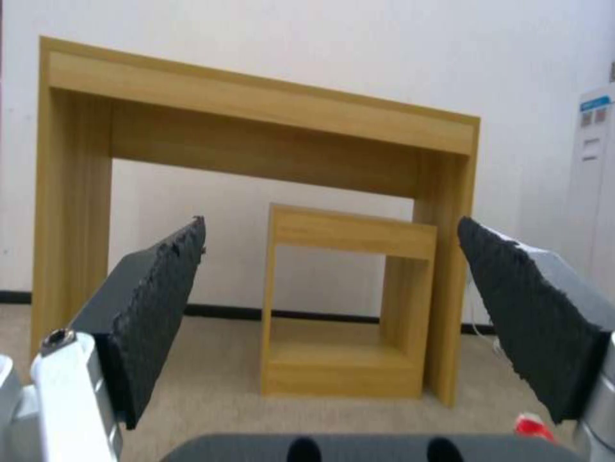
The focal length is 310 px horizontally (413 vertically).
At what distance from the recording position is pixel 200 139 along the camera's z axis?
1.200 m

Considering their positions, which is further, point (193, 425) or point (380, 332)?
point (380, 332)

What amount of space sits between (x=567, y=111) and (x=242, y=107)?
1.963 meters

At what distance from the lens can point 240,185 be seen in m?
1.572

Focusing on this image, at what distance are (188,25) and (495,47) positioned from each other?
1.646m

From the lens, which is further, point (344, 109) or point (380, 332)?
point (380, 332)

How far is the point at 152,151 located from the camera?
119.6 centimetres

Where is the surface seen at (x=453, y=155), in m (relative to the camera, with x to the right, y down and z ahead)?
(0.538, -0.213, 1.106)

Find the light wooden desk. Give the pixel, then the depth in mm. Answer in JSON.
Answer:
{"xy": [257, 115], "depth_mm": 932}

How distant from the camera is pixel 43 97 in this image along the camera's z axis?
833 mm

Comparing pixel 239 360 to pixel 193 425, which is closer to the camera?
pixel 193 425

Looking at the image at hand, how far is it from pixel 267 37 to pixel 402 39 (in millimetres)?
714

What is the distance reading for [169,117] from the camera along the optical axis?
1160 millimetres

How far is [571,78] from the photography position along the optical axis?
1777mm

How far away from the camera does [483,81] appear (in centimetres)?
169.6

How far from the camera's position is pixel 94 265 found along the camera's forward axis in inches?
44.67

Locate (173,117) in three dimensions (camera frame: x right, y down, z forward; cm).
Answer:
(-50.3, -33.3, 116.2)

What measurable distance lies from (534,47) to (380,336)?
1.564 metres
